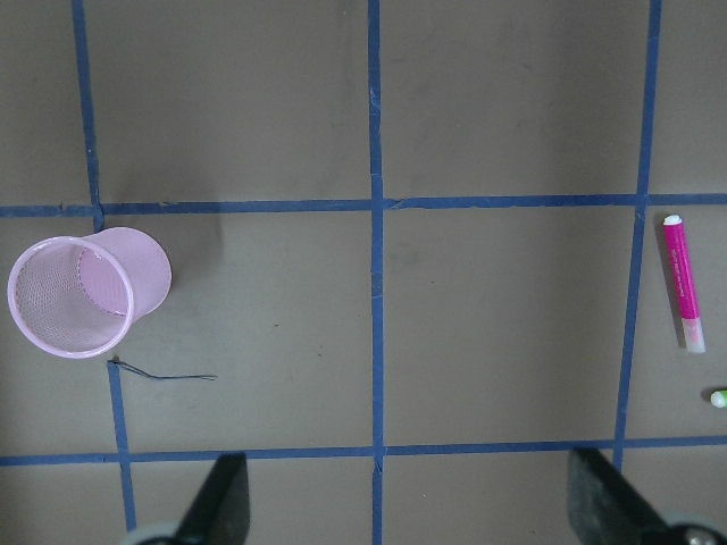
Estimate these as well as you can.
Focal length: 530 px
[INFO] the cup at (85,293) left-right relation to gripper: left
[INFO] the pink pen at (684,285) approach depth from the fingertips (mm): 327
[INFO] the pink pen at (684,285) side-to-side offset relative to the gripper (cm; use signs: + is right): 27.9
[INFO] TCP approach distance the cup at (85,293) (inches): 12.1
